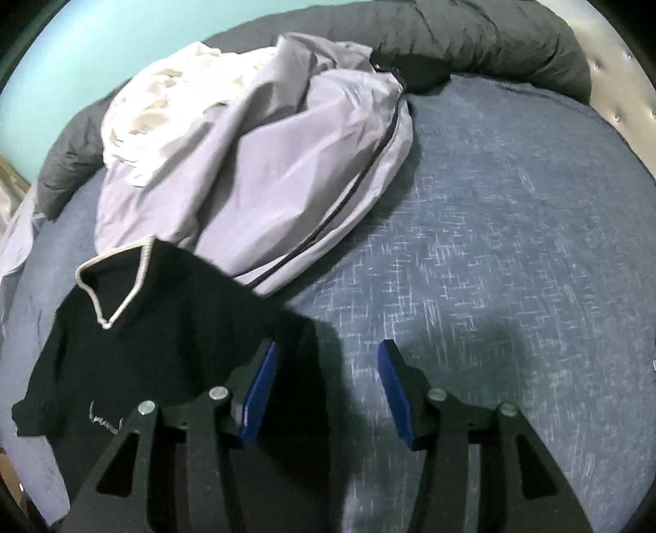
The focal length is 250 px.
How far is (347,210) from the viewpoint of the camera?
7.03 inches

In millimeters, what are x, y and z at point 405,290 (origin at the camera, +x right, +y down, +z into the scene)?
(55, 7, 172)

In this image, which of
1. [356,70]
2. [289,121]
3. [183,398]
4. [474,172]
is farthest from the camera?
[356,70]

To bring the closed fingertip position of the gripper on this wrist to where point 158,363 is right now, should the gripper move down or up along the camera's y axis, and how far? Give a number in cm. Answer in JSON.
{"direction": "down", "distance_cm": 2.4}

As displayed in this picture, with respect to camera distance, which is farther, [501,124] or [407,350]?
[501,124]

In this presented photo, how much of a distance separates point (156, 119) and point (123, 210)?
0.148m

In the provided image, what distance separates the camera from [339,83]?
18.7 centimetres

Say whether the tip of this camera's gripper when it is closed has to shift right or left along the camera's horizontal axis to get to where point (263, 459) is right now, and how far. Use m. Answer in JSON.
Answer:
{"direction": "left", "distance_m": 0.037}

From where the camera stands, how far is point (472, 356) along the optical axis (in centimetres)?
14.1

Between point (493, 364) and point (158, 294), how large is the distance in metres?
0.241

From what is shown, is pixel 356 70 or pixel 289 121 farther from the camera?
pixel 356 70

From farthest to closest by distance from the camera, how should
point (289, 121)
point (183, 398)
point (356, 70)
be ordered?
point (356, 70)
point (289, 121)
point (183, 398)

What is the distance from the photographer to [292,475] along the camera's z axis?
0.364ft

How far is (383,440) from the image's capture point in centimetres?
12.9

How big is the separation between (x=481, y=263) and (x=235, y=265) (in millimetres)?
187

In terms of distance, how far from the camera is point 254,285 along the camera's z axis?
174mm

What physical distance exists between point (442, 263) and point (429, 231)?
0.031 meters

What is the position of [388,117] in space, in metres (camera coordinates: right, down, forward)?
(0.054, -0.145, 0.185)

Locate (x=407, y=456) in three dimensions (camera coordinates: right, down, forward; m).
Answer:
(0.049, 0.109, 0.122)

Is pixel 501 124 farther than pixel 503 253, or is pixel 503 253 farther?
pixel 501 124

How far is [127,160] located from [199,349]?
0.328 meters

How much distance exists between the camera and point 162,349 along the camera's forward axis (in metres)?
0.148

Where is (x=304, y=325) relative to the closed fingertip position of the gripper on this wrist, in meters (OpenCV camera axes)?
(-0.015, -0.009, 0.019)

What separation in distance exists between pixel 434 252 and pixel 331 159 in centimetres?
10.4

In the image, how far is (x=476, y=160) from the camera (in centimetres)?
22.1

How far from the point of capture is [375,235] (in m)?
0.198

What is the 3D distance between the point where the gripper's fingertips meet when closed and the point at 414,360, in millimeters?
60
